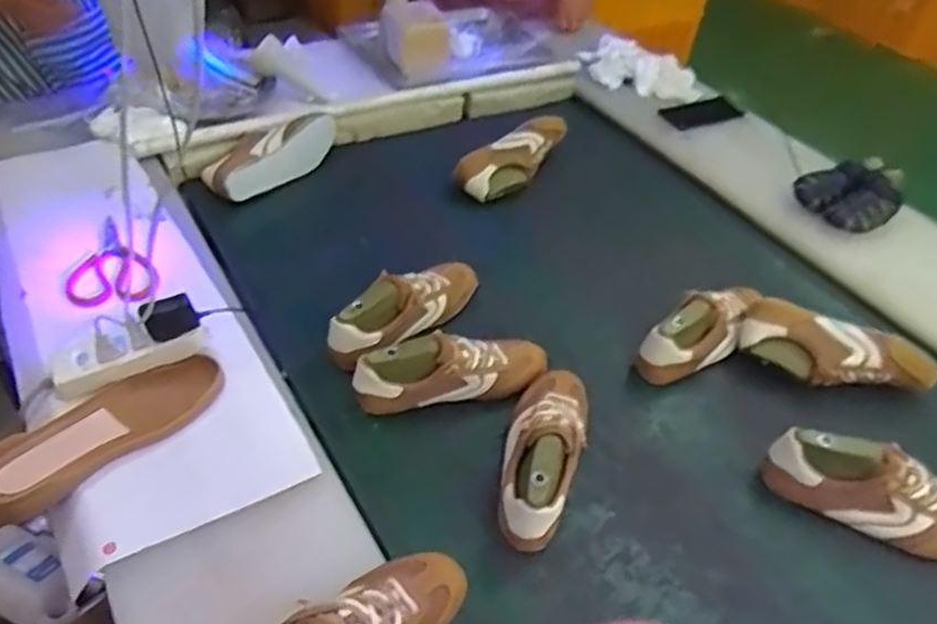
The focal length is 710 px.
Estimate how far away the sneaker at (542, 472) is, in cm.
81.2
